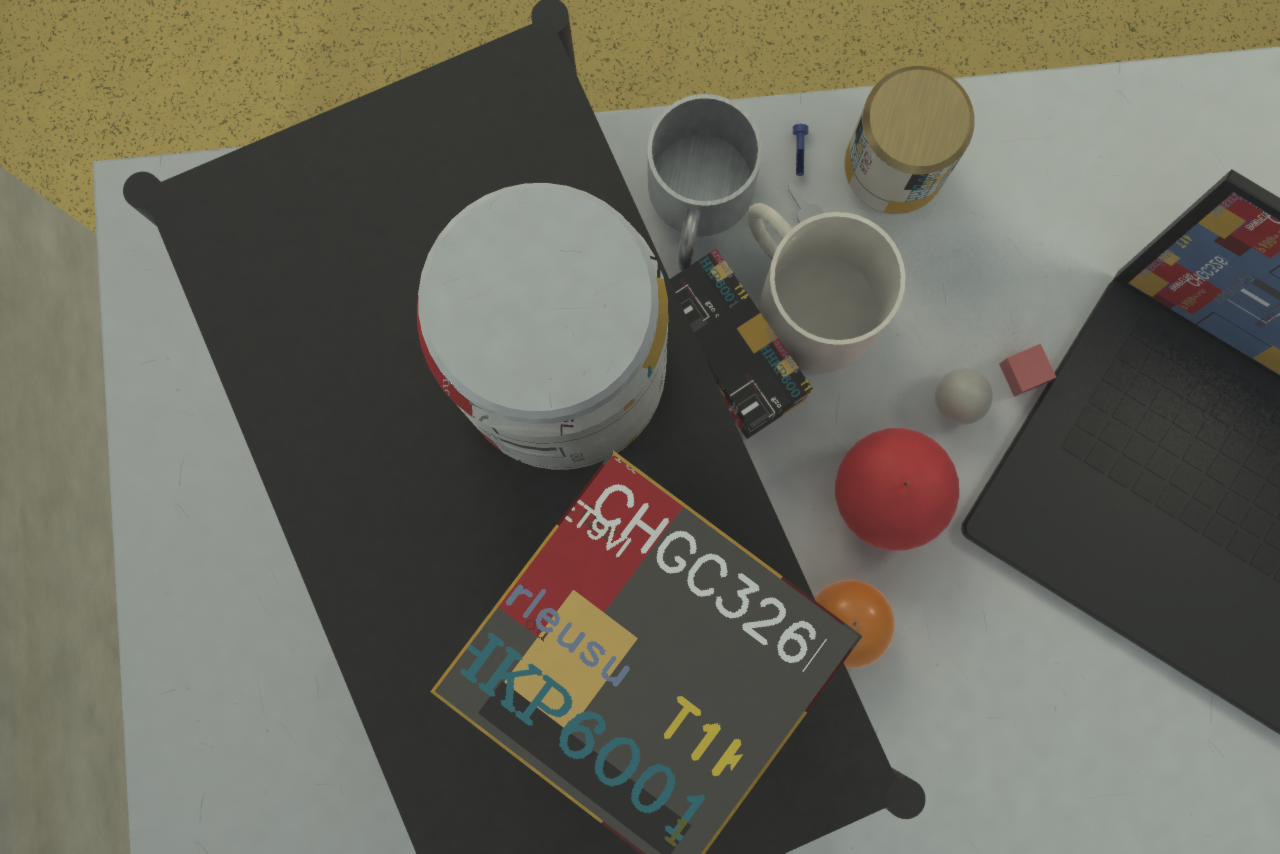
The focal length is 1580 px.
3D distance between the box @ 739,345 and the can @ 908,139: 176 mm
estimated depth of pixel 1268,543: 1103 mm
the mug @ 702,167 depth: 1149 mm
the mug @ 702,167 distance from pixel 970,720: 437 mm
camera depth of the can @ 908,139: 1041 mm
